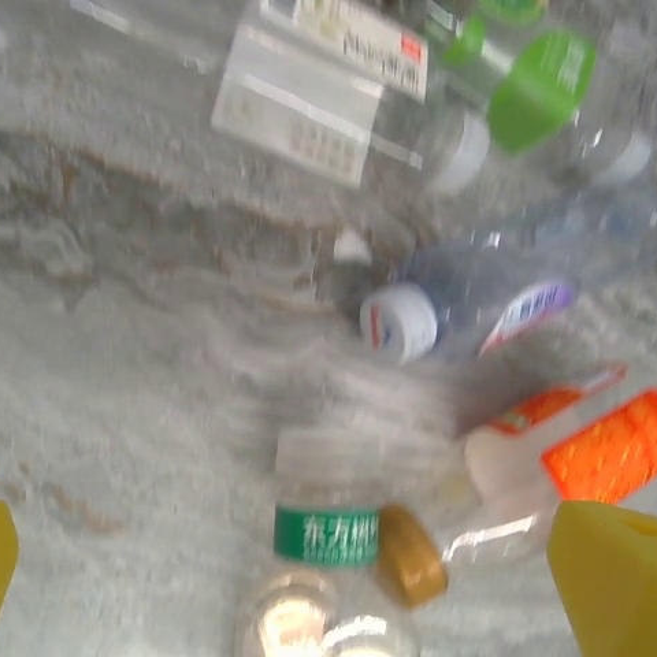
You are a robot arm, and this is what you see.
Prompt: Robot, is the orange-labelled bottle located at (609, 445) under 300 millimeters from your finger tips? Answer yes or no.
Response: Yes

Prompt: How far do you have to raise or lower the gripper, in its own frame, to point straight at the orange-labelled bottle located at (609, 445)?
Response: Down by 71 millimeters

